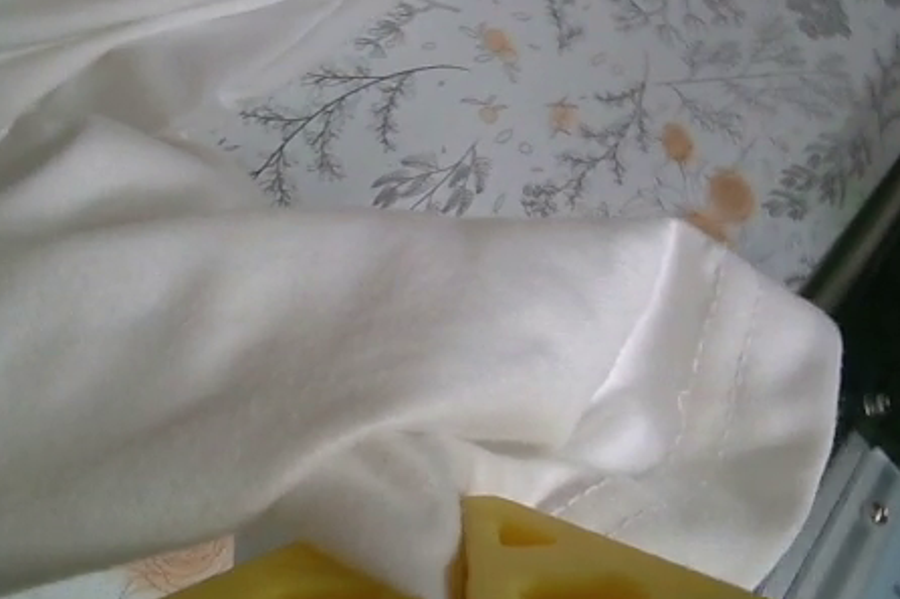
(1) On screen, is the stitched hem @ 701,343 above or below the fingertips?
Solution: The stitched hem @ 701,343 appears above the fingertips in the picture.
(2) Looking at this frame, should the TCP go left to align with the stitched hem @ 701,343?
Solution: No
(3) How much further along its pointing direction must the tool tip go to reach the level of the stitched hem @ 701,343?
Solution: Projected onto the approach axis, the distance from the fingertips to the stitched hem @ 701,343 comes to 1.4 inches.
